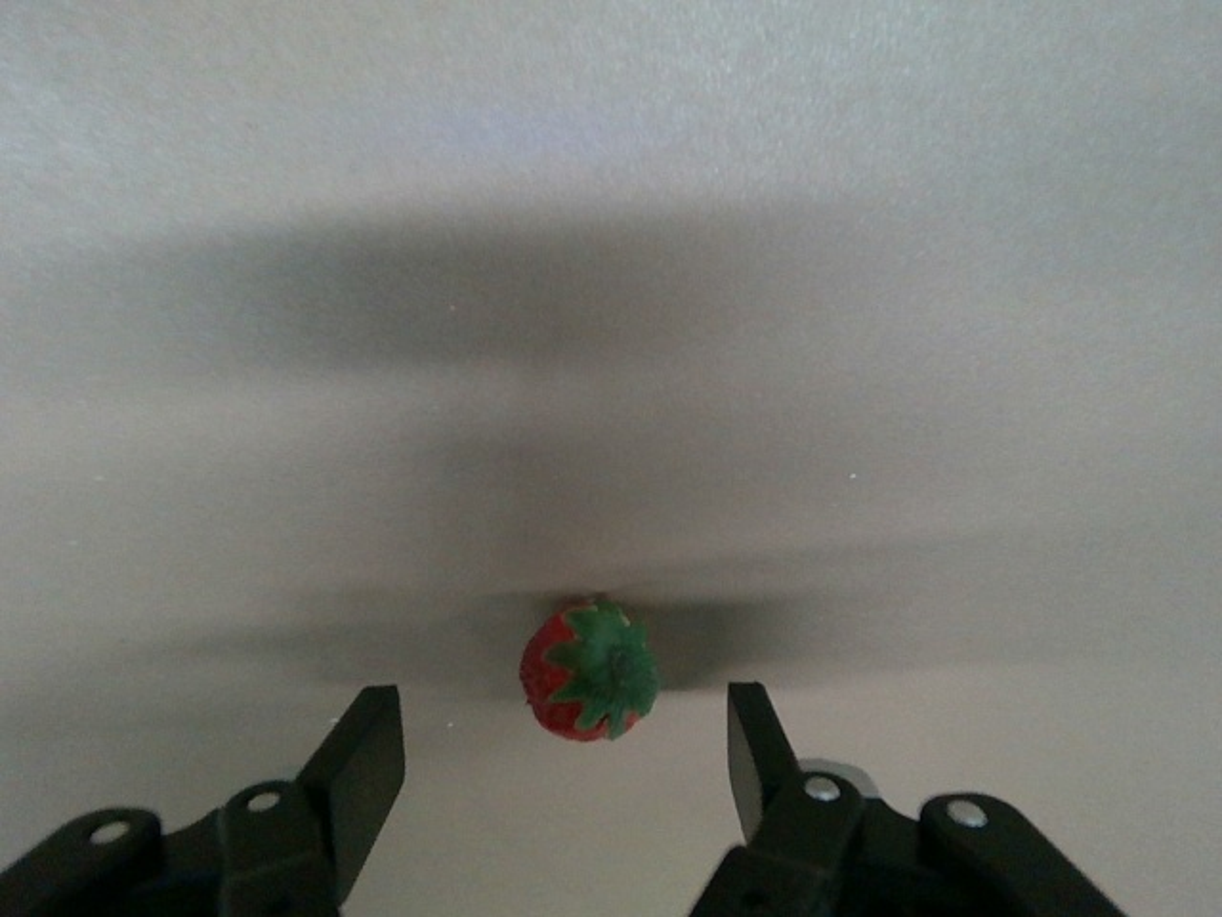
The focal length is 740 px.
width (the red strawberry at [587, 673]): 29 mm.
